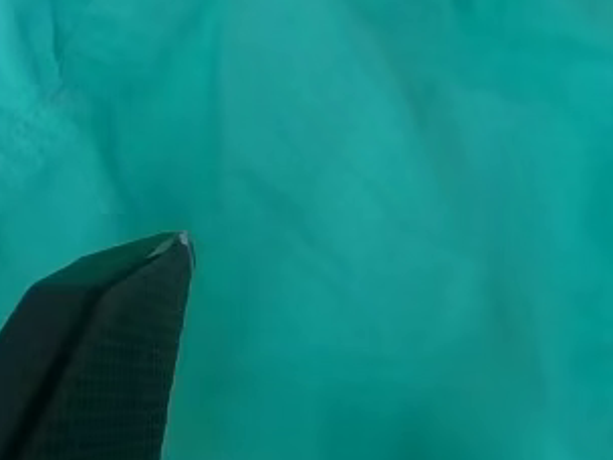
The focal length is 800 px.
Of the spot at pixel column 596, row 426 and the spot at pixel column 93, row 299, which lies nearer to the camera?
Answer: the spot at pixel column 93, row 299
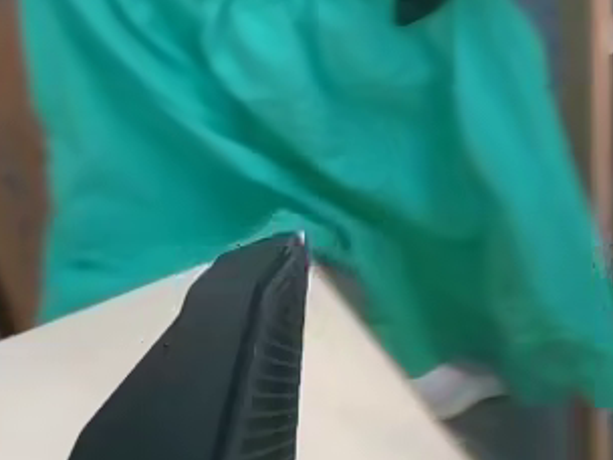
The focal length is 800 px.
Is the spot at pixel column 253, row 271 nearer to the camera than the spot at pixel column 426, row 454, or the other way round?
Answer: the spot at pixel column 253, row 271
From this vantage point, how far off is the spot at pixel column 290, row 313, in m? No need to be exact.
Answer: roughly 0.09 meters
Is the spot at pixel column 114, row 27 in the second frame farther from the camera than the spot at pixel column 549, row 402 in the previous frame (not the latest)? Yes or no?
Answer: yes
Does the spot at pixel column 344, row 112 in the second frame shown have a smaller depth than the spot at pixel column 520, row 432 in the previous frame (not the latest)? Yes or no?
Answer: no
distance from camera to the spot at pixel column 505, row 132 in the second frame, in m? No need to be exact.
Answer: roughly 0.47 meters
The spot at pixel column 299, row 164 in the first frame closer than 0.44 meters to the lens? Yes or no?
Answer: yes
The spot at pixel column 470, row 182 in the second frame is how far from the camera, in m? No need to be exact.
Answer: roughly 0.51 meters
